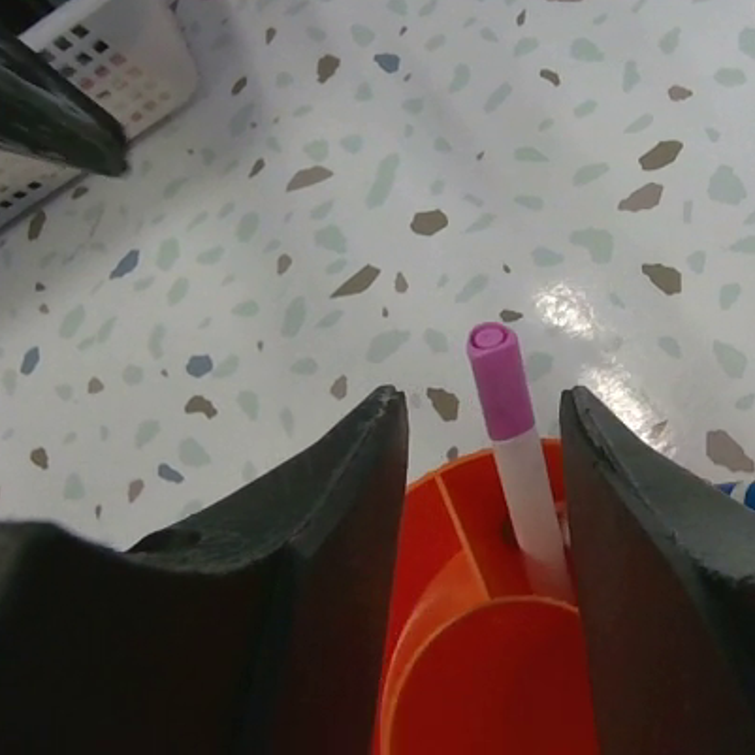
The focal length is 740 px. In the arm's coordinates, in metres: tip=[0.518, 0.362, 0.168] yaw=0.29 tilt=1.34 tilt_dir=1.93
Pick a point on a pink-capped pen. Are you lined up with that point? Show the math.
Pink-capped pen: at (507, 418)
Going straight down, the gripper lands at: (536, 460)
Gap right in the image ≈ -0.004 m
Gap up in the image ≈ 0.008 m
Image right, in the arm's axes = (cos(yaw), sin(yaw)) = (cos(0.29), sin(0.29)) = (0.958, 0.286)
Image up, in the arm's axes = (-sin(yaw), cos(yaw)) = (-0.286, 0.958)
Move = gap right · image right + gap up · image up = -0.004 · (0.958, 0.286) + 0.008 · (-0.286, 0.958) = (-0.006, 0.007) m
Goal = tip + move = (0.518, 0.362) + (-0.006, 0.007) = (0.512, 0.369) m
Distance to move = √((-0.006)² + 0.007²) = 0.009 m
Lined up (within 0.02 m)? 0.009 < 0.02, so yes
